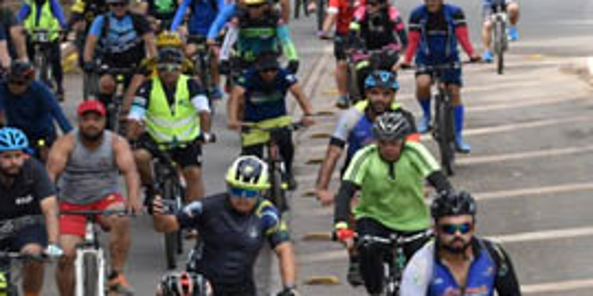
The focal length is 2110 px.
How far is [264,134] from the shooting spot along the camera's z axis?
20066 millimetres

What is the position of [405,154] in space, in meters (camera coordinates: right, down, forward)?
(0.81, 0.05, 15.82)

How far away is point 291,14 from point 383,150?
1056 inches

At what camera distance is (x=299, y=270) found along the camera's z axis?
755 inches

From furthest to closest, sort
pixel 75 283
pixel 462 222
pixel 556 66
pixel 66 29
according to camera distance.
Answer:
pixel 556 66 > pixel 66 29 > pixel 75 283 > pixel 462 222

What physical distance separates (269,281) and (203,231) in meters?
5.40

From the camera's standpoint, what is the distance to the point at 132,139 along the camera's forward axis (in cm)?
1911

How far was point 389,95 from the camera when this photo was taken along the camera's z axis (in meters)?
17.1

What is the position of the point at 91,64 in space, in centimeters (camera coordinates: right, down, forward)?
(-230, -94, 2362)

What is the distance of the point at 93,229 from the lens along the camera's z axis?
54.7 ft

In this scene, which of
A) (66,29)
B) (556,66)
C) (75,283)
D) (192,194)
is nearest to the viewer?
(75,283)

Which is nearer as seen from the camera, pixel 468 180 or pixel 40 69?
pixel 468 180

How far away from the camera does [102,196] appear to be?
16.6m

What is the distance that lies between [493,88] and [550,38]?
625 centimetres

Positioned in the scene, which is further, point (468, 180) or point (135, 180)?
point (468, 180)

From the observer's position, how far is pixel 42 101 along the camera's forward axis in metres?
18.9

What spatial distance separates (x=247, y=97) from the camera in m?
20.2

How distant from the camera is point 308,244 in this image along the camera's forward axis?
66.6ft

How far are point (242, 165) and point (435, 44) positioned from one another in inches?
390

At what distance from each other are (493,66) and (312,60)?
335 centimetres

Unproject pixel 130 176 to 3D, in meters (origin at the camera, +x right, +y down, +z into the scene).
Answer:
(-1.30, 0.22, 16.58)

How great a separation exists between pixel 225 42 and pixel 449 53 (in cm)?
246

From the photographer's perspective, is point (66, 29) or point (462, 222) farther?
point (66, 29)
